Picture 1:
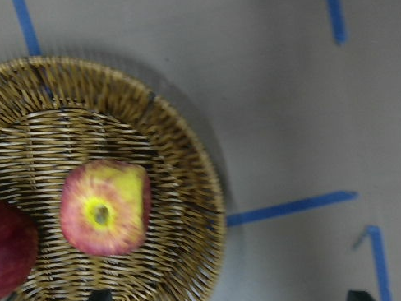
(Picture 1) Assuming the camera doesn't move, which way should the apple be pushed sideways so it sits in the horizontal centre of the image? Right
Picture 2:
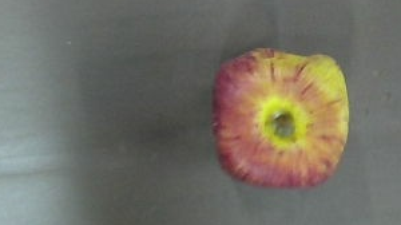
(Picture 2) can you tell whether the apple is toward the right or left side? Right
